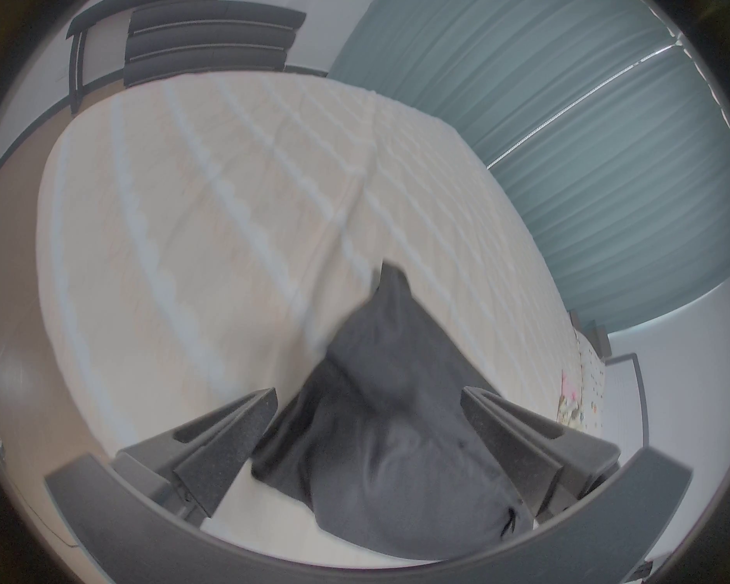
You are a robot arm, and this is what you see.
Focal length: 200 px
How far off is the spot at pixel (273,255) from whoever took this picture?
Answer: 0.145 m
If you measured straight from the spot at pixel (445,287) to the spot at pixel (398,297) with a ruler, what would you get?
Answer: 0.098 m
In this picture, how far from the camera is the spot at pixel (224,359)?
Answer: 0.105 m
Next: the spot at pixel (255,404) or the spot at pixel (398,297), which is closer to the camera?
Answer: the spot at pixel (255,404)
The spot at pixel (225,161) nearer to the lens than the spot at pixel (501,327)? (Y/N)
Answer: Y
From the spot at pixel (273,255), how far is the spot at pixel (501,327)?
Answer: 0.361 m
